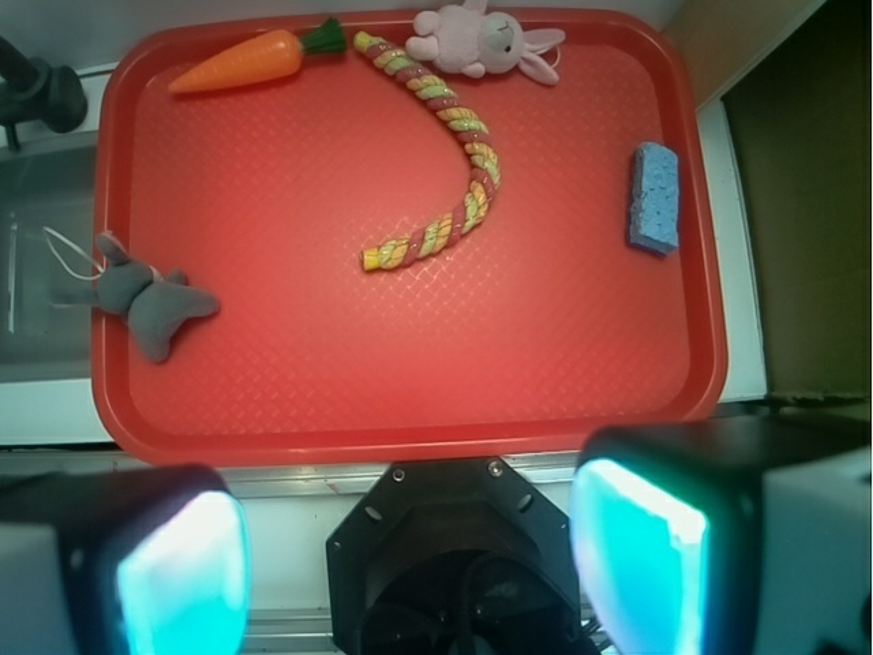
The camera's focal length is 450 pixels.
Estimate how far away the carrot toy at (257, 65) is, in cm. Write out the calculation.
True size ~ 2.8 cm
Edge pixels: (251, 38), (261, 81)
Size in pixels = sqrt((261 - 251)**2 + (81 - 38)**2) = 44 px
Depth = focal length * true size / size in pixels = 450 * 2.8 / 44 = 28.6 cm
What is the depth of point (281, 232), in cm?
29.8
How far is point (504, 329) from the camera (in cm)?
29.6
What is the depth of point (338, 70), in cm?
30.6
